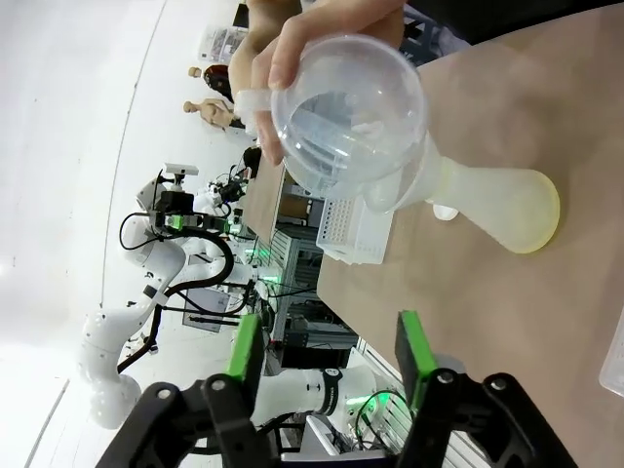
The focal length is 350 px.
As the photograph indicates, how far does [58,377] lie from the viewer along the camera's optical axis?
2876 mm

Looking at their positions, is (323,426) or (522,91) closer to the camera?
(522,91)

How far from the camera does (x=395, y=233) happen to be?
2.235 ft

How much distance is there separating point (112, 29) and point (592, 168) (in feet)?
17.318

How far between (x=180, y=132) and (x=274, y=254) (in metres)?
2.990

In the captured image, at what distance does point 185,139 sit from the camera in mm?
4255

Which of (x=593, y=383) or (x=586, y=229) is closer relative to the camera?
(x=593, y=383)

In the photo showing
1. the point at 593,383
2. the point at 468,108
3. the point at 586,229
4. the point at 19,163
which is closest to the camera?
the point at 593,383

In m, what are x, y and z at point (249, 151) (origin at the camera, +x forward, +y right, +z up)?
(2.399, -0.459, 0.617)

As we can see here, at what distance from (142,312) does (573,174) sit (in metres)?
0.830

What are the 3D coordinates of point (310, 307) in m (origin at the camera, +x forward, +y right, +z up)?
(2.431, -0.028, -0.474)

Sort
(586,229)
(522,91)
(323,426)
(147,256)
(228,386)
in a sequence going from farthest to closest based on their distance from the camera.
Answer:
(323,426)
(147,256)
(522,91)
(586,229)
(228,386)

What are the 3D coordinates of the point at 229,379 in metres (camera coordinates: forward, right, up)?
(0.108, -0.028, -0.046)

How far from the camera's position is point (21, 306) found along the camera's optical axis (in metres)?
3.448

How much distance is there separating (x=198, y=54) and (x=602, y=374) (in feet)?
16.730

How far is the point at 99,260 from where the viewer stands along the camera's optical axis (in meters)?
3.917

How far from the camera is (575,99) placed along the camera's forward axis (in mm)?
324

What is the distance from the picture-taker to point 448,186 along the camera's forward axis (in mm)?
308

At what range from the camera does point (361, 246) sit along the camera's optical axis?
676 millimetres

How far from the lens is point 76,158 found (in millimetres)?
3672

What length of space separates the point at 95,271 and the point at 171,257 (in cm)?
402.1

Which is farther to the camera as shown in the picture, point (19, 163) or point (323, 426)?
point (19, 163)

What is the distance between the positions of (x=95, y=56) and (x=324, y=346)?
14.772ft
